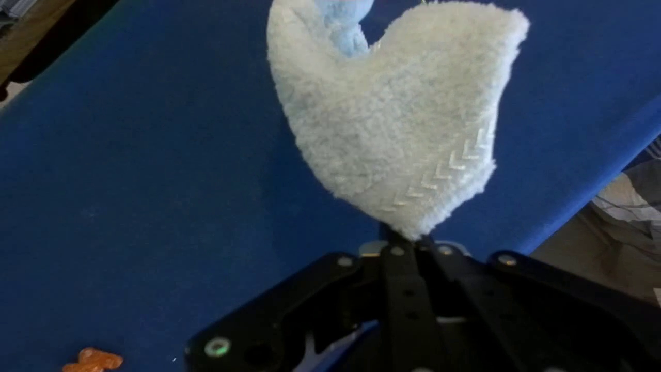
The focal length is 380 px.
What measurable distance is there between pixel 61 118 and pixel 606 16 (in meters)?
0.41

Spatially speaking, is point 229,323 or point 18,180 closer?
point 229,323

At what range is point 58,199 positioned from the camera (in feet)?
0.92

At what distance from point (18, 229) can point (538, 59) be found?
40.7cm

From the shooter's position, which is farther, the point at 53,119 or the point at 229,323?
the point at 53,119

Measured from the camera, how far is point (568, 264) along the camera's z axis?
119.7 cm

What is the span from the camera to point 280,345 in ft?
0.29

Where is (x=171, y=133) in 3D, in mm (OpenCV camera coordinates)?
(-120, -41, 282)

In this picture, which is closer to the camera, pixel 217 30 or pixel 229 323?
pixel 229 323

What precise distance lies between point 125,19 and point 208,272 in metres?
0.20

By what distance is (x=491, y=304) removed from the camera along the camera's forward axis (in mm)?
93

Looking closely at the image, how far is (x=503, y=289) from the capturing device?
0.10m

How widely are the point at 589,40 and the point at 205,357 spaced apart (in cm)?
33.4

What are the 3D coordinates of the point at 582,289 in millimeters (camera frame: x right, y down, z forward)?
(69, 28, 105)

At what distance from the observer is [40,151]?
11.03 inches

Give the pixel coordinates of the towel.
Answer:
(397,114)

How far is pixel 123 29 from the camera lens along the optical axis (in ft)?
0.92

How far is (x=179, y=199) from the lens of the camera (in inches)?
11.15
